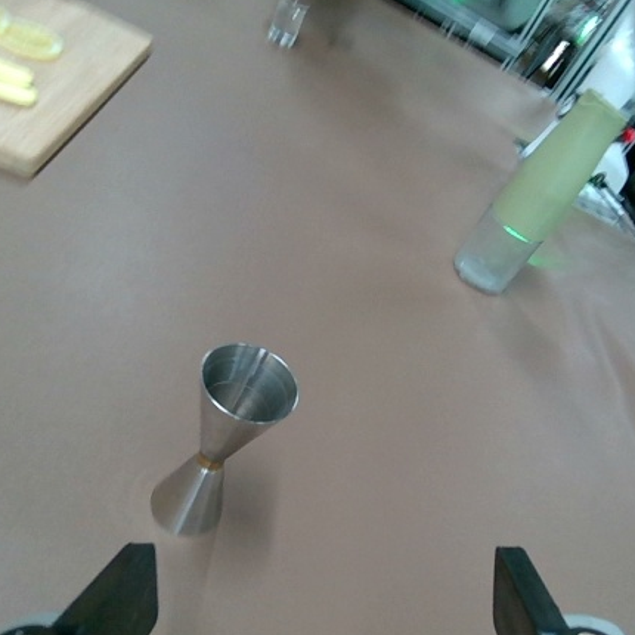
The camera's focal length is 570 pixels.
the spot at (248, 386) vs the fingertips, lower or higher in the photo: higher
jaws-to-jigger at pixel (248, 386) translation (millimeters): 48 left; 29 up; 125 forward
